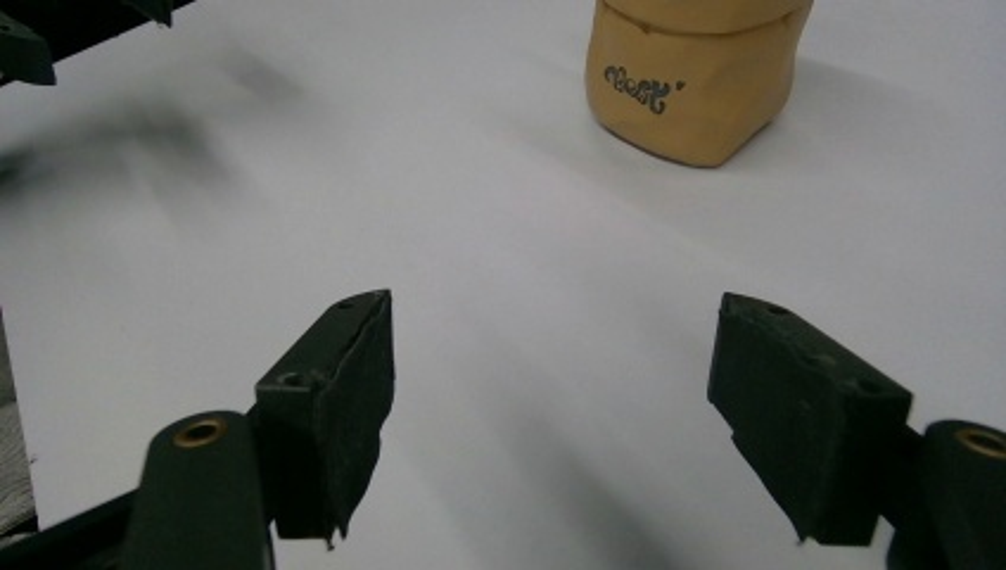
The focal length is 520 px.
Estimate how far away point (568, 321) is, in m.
0.183
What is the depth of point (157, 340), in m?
0.220
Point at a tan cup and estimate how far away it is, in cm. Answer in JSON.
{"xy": [689, 58], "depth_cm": 18.1}
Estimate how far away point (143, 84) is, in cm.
38.5
